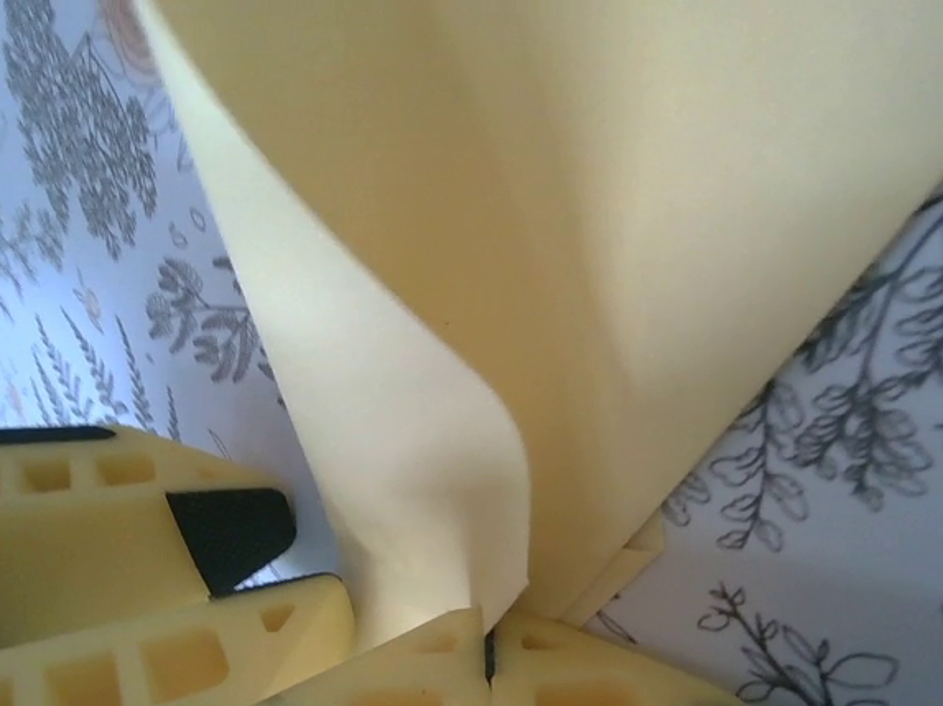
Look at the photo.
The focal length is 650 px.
| left or right the paper located at x=609, y=247 | right |
| gripper-frame up/down to the paper located at x=609, y=247 (centimeters) | 5.8 up |
